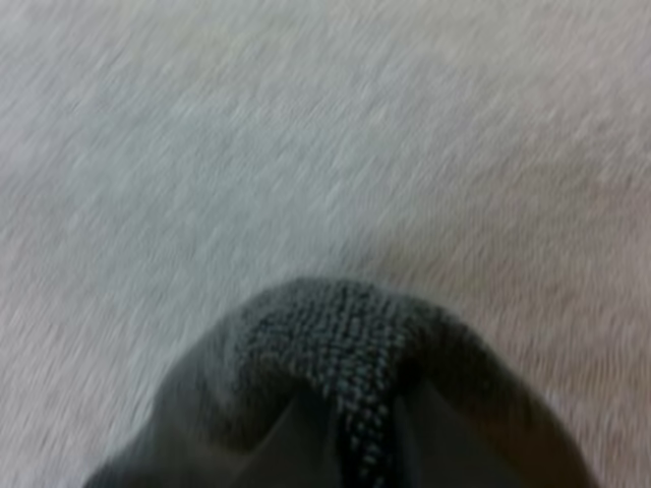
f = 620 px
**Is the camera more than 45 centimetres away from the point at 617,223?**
No.

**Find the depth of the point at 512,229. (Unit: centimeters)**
About 26.1 centimetres.

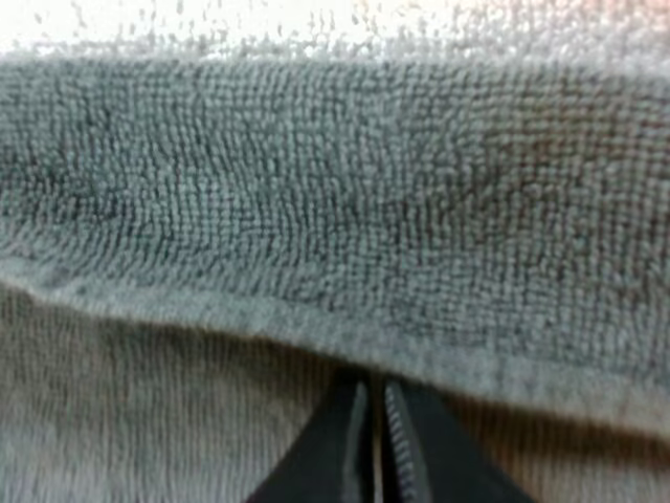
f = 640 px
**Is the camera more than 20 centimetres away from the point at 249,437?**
No.

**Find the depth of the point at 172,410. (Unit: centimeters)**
About 13.2 centimetres.

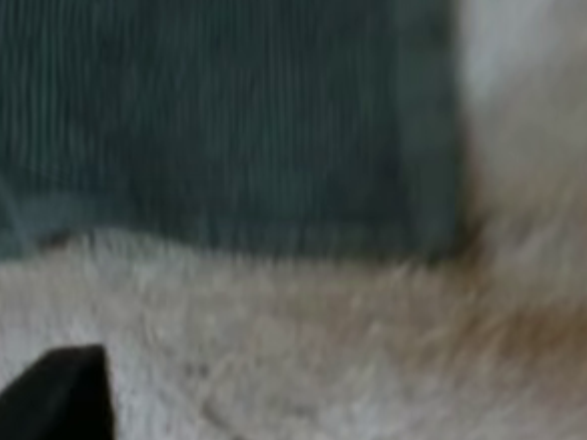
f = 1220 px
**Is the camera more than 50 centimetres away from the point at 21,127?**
No.

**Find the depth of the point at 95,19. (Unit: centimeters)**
About 26.3 centimetres.

